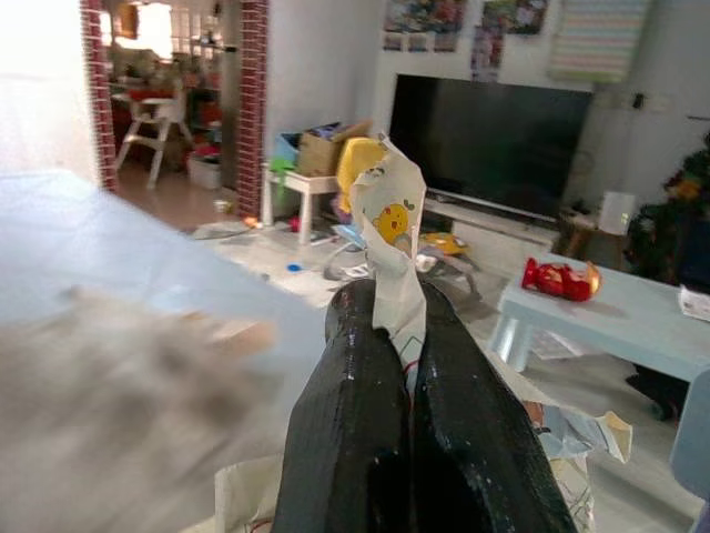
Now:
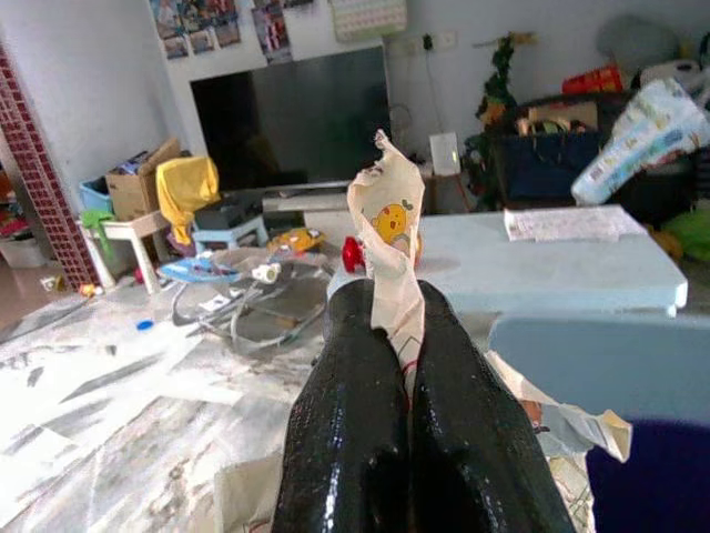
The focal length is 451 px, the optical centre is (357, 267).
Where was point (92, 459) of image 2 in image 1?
hidden
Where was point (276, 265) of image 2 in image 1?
[432, 259]
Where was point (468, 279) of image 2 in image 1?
[637, 333]
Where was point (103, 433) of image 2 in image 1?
hidden
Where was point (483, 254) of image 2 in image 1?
[653, 317]
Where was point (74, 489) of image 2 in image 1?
hidden
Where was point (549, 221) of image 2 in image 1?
out of view
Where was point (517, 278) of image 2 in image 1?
[688, 349]
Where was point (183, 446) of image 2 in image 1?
hidden
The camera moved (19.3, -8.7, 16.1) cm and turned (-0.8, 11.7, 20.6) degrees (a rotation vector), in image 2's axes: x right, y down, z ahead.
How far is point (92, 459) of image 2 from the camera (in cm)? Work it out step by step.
In image 1: hidden, so can't triangulate
Depth ≈ 126.1 cm
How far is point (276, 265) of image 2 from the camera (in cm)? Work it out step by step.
In image 1: (432, 259)
Lens distortion: small
Without the rotation = (432, 259) rotated by (0.8, -11.7, -20.6) degrees = (333, 244)
Disparity in x = 333 − 276 = 57 px
Pixels from centre = 333 − 357 = -24 px
Depth = (focal length × move right − pixels from centre × move ahead) / disparity = (451 × 19.3 − (-24) × 16.1) / 57 = (8704.3 − (-386.4)) / 57 = 9090.7 / 57 = 159.5 cm
